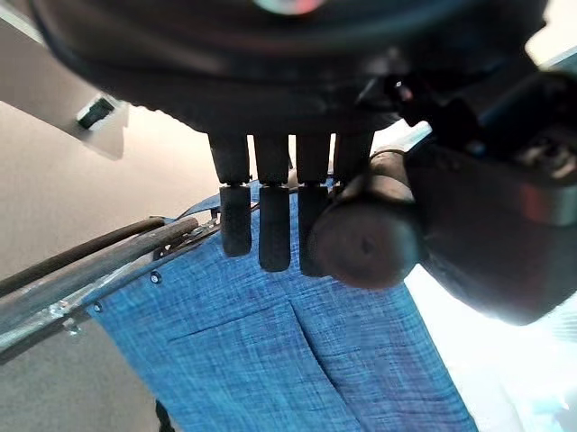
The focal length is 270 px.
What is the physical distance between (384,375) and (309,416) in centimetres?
10.5

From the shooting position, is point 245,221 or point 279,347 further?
point 279,347

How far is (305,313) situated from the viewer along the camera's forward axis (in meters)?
0.262

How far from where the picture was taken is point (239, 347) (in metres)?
0.302

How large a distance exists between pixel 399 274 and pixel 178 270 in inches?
12.06

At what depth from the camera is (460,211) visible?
0.198 feet

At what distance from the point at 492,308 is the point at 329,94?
66mm

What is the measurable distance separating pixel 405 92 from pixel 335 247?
0.038m

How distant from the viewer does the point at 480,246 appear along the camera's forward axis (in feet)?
0.200

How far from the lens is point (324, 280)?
0.808 ft

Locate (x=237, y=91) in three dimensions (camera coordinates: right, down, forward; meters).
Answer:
(-0.014, -0.030, 0.061)

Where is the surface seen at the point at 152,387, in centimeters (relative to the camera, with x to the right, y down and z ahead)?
(-19.9, 21.7, 36.8)

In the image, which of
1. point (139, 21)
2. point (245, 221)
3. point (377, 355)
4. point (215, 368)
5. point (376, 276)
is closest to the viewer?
point (139, 21)

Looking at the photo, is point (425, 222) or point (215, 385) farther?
point (215, 385)

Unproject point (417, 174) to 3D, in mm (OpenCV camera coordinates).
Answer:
(27, -12, 64)

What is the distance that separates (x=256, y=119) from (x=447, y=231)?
55 millimetres

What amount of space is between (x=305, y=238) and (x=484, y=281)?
0.193ft

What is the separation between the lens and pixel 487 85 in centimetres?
4.8

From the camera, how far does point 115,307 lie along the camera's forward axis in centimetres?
36.3

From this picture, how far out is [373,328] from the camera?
23.9 cm

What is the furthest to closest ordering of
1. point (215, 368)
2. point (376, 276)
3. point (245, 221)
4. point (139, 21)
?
point (215, 368) > point (245, 221) > point (376, 276) > point (139, 21)

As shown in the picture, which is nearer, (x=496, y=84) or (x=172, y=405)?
(x=496, y=84)

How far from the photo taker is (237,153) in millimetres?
111
